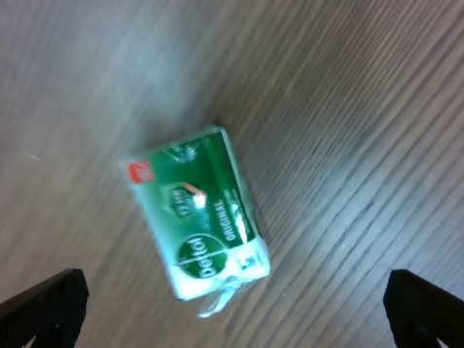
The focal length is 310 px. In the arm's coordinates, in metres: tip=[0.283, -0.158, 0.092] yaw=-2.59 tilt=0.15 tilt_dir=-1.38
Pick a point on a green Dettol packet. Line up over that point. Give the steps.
Green Dettol packet: pixel (186, 177)
Where the gripper would land: (224, 197)
Offset right in the picture ≈ -0.020 m
Offset up in the picture ≈ 0.011 m
Picture right, in the arm's axes = (cos(yaw), sin(yaw)) = (cos(-2.59), sin(-2.59)) = (-0.852, -0.524)
Picture up, in the arm's axes = (-sin(yaw), cos(yaw)) = (0.524, -0.852)
Move = offset right · picture right + offset up · picture up = -0.020 · (-0.852, -0.524) + 0.011 · (0.524, -0.852) = (0.023, 0.001) m
New position = tip + move = (0.283, -0.158) + (0.023, 0.001) = (0.306, -0.157) m
Length of the move = √(0.023² + 0.001²) = 0.023 m
Lined up before the move (within 0.02 m)? 0.023 ≥ 0.02, so no
